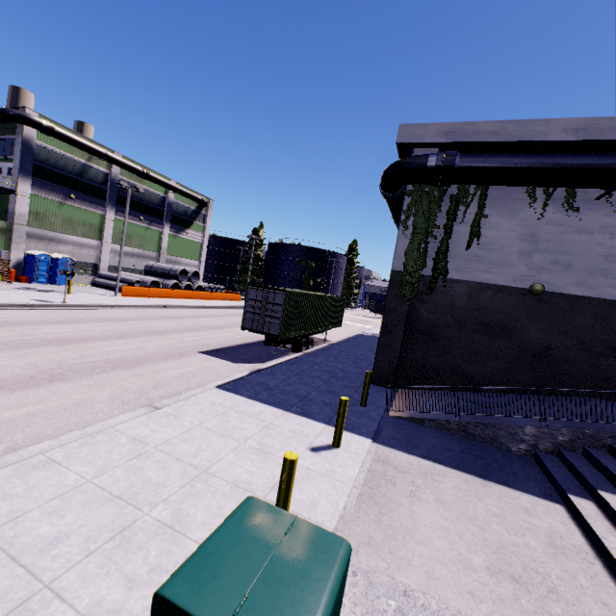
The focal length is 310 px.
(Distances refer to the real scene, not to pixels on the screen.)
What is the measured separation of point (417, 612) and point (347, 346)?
1830 centimetres

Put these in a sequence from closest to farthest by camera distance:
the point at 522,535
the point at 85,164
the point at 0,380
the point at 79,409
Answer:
the point at 522,535
the point at 79,409
the point at 0,380
the point at 85,164

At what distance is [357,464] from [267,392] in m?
4.26

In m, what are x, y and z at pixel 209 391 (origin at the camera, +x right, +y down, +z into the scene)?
(-3.02, 2.55, 9.43)

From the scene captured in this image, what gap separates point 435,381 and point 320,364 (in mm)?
5290

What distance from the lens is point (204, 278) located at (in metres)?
72.4

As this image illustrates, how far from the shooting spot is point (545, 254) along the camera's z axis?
448 inches

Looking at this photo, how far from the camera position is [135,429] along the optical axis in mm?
6621

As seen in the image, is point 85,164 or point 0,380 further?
point 85,164

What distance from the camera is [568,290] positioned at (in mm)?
11133

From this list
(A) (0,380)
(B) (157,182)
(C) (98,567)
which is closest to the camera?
(C) (98,567)

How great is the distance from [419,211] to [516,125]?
4.13 metres

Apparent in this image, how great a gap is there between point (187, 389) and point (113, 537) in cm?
614

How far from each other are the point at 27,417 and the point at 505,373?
14.7 meters

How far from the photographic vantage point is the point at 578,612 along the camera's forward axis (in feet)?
13.4

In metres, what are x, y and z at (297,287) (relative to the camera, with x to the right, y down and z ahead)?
(-2.11, -4.31, 64.19)

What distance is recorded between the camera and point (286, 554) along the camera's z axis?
2939 millimetres

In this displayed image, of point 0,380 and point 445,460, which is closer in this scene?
point 445,460

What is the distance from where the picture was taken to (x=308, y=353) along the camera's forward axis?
1719 cm

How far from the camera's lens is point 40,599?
318cm

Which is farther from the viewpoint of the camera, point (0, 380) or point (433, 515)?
point (0, 380)

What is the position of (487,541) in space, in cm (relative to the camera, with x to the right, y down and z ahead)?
(298, 387, 511)

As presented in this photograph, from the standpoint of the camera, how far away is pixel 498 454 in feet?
27.8
